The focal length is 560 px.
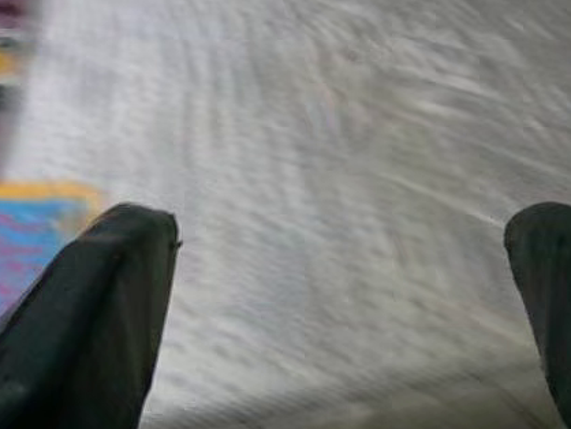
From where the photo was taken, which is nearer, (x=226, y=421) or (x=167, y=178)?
(x=226, y=421)

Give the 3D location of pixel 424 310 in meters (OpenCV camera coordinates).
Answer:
(0.090, 0.062, 0.364)

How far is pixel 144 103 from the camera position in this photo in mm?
511

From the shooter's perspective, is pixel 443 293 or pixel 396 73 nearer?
pixel 443 293

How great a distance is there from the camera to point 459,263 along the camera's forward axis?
0.398 m

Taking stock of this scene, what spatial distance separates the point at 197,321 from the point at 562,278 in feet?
0.927

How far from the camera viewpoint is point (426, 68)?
1.992 feet

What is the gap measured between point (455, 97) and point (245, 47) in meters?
0.232

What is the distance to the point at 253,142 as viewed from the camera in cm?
48.0

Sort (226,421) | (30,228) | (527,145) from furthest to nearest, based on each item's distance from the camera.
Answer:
(527,145) > (30,228) > (226,421)

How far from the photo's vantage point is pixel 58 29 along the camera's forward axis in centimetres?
59.6

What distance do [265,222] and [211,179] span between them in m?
0.063

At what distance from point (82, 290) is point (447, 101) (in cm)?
53.9

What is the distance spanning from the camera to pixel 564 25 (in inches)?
29.14

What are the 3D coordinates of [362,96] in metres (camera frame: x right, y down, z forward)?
(0.078, -0.118, 0.553)

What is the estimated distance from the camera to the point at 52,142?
45.9 cm

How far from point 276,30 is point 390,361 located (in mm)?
434

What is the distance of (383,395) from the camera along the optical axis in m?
0.320

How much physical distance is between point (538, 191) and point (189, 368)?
32.1 cm

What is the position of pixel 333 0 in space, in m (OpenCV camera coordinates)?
(0.064, -0.281, 0.720)

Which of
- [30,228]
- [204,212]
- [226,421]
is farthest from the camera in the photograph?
[204,212]

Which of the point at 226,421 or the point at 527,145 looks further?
the point at 527,145

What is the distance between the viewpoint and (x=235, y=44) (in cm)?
60.8
